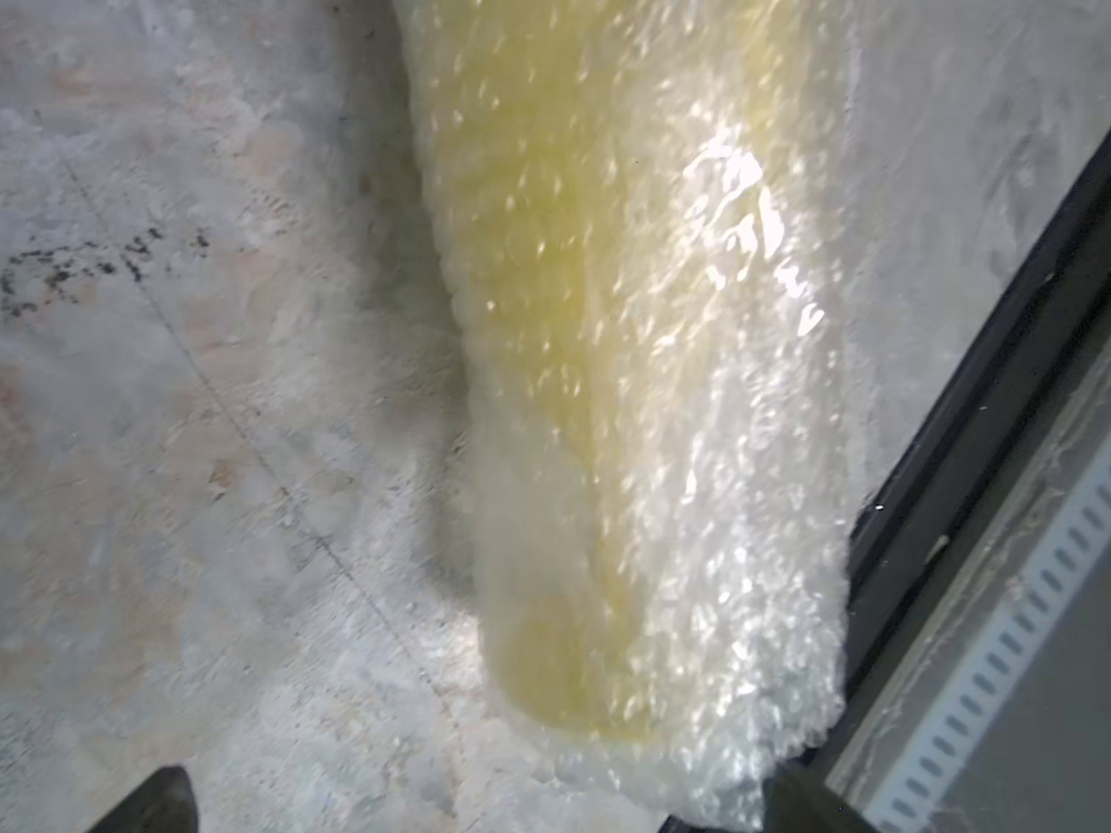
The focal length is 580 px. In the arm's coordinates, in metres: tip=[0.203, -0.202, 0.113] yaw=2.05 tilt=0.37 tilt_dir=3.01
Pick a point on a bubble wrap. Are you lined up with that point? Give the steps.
Bubble wrap: at (762, 560)
Going straight down, the gripper lands at: (411, 561)
Gap right in the image ~ 0.071 m
Gap up in the image ~ 0.023 m
Image right, in the arm's axes = (cos(yaw), sin(yaw)) = (cos(2.05), sin(2.05)) = (-0.461, 0.887)
Image up, in the arm's axes = (-sin(yaw), cos(yaw)) = (-0.887, -0.461)
Move = gap right * image right + gap up * image up = 0.071 * (-0.461, 0.887) + 0.023 * (-0.887, -0.461) = (-0.053, 0.052) m
Goal = tip + move = (0.203, -0.202) + (-0.053, 0.052) = (0.150, -0.150) m
Length of the move = sqrt((-0.053)**2 + 0.052**2) = 0.074 m
Lined up (within 0.02 m)? 0.074 >= 0.02, so no
